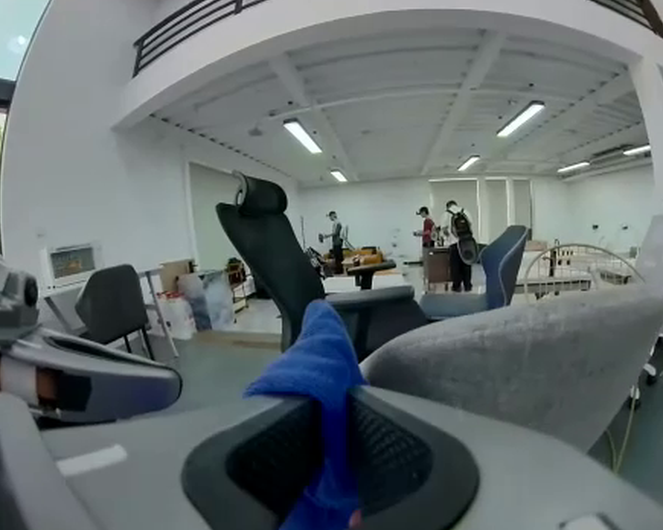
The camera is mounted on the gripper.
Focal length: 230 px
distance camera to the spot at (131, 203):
218.7 centimeters
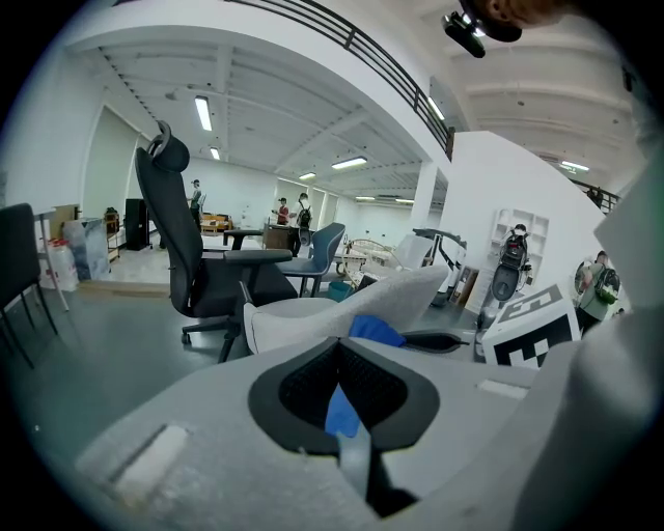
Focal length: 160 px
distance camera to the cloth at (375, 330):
17.3 centimeters
